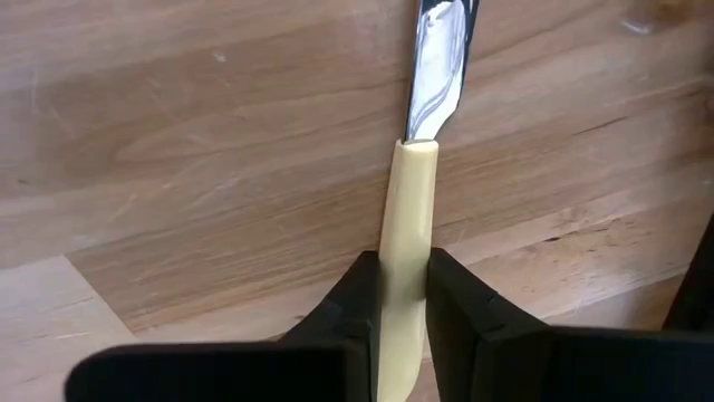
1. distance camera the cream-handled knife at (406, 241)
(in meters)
0.086
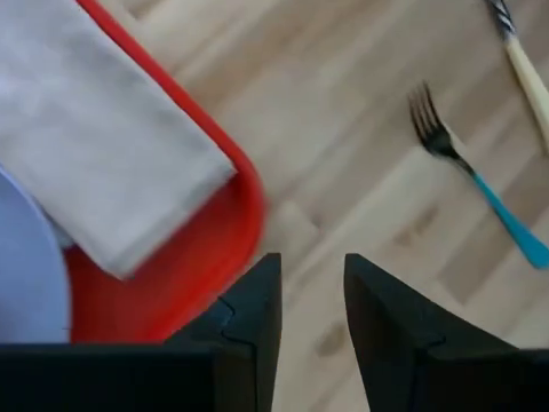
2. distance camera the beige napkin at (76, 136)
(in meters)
0.271
